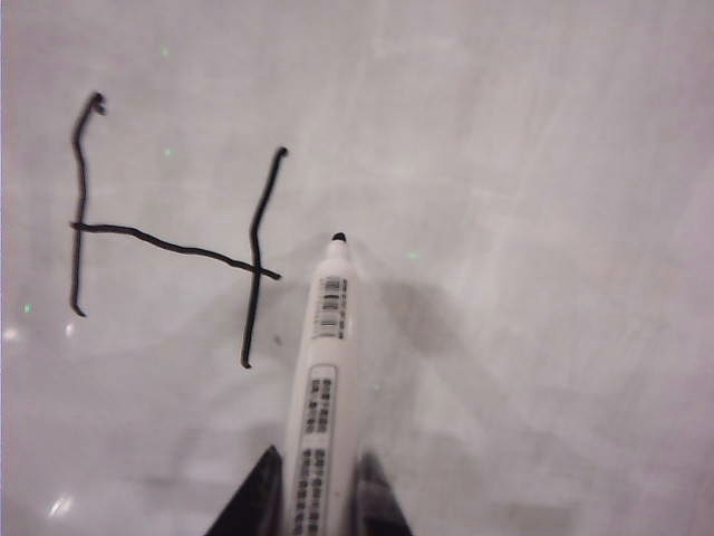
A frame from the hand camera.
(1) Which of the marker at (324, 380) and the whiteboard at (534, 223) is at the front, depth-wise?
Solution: the marker
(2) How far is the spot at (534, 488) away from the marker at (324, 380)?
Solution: 13.9 cm
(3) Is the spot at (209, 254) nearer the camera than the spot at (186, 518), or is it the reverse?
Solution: the spot at (209, 254)
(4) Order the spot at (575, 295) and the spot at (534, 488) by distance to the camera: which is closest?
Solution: the spot at (575, 295)
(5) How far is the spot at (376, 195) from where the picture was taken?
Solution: 16.9 cm
